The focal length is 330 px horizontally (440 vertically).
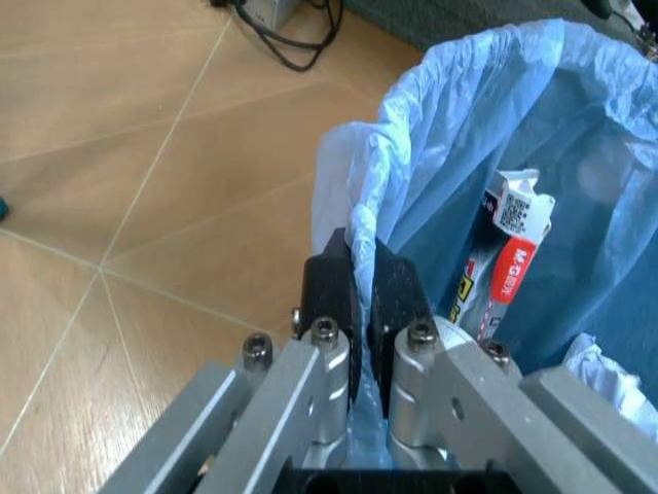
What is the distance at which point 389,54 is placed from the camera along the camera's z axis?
0.70m

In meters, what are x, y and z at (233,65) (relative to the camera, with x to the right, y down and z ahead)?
(-0.151, -0.229, 0.555)

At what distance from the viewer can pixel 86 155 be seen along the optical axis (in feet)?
1.37

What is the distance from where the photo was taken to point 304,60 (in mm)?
611

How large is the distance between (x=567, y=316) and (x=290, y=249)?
0.31 meters

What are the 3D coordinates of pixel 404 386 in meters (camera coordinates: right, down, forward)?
(0.019, 0.025, 0.079)

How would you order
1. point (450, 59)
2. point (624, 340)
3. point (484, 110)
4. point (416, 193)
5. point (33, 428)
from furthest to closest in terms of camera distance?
point (33, 428)
point (624, 340)
point (416, 193)
point (484, 110)
point (450, 59)

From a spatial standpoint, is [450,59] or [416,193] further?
[416,193]

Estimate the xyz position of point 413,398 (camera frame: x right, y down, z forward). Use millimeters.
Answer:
(22, 27, 80)

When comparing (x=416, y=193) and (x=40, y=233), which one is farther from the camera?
(x=40, y=233)

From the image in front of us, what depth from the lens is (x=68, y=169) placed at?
402mm

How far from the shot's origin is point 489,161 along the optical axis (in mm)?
172

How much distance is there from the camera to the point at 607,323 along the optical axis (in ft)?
0.64

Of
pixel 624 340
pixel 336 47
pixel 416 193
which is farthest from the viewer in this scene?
pixel 336 47

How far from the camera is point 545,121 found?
162mm

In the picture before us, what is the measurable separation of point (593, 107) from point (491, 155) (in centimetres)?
4.4

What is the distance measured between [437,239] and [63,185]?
427 mm

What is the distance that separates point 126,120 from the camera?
453 mm

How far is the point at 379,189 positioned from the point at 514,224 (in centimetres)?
12.0

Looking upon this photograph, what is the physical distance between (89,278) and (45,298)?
0.04m

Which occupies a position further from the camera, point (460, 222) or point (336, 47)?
point (336, 47)

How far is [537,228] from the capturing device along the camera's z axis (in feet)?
0.59

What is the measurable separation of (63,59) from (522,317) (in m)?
0.61
